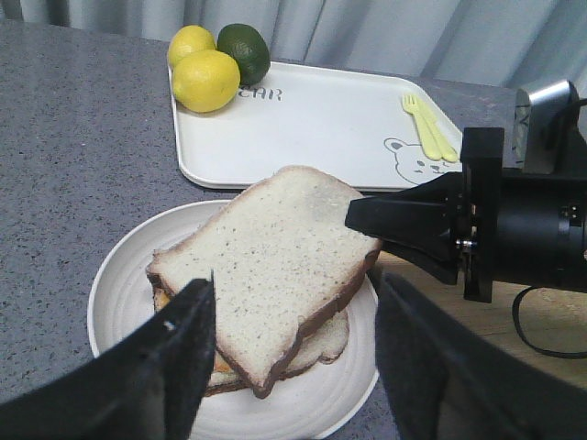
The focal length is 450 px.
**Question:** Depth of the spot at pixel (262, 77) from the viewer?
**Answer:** 56.8 cm from the camera.

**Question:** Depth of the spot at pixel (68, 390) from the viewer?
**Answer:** 6.3 cm from the camera.

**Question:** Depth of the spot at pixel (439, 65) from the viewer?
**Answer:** 79.9 cm from the camera.

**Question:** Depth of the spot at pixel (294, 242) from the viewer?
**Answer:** 28.9 cm from the camera.

